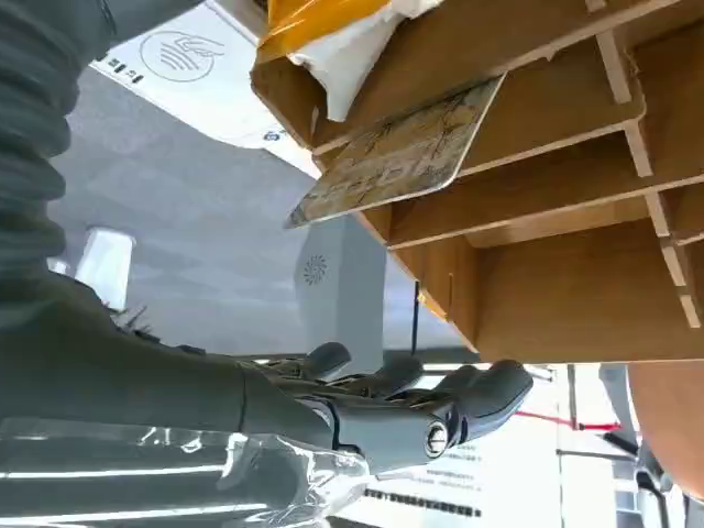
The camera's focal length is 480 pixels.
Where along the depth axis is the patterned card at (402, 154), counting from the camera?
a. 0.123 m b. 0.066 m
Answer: a.
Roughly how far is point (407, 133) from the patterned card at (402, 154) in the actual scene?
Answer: 0.013 m.
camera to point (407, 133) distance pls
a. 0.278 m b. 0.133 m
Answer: b.
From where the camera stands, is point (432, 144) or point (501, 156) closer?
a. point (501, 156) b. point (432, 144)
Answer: b.
